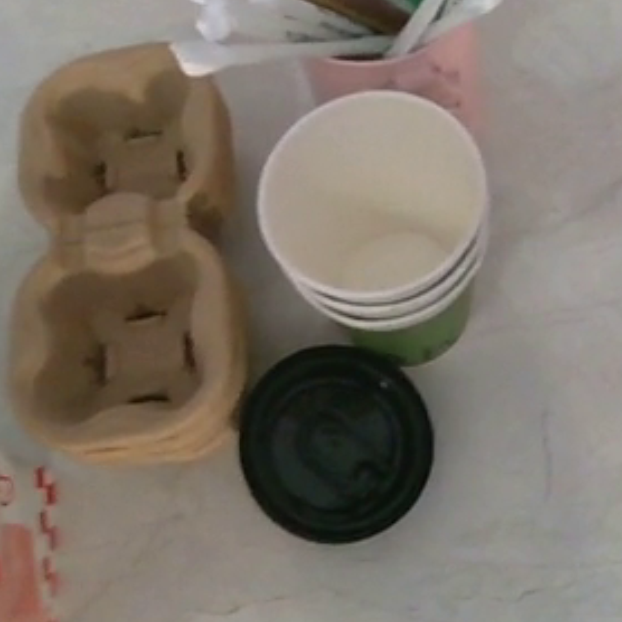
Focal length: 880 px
[request] Before I pick it up, is the loose black lid located at [338, 437] wider than 9 inches?
[reply] No.
[request] Checking: how far is the loose black lid located at [338, 437] from my camera right now? Answer in inches.
[reply] 16.5 inches.
